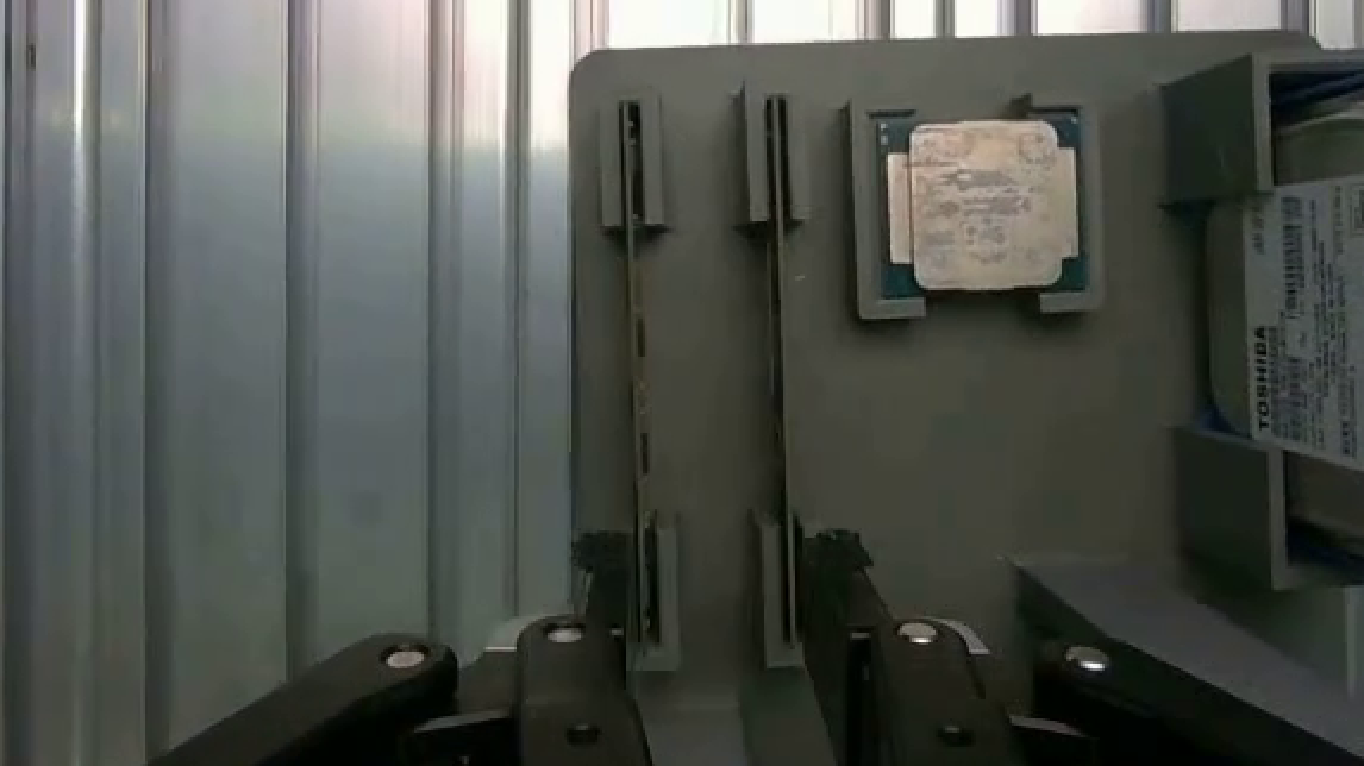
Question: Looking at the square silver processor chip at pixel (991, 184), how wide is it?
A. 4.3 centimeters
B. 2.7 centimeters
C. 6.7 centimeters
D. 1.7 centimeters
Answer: A

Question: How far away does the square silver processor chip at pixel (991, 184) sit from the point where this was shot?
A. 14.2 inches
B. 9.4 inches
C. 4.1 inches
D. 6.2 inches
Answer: B

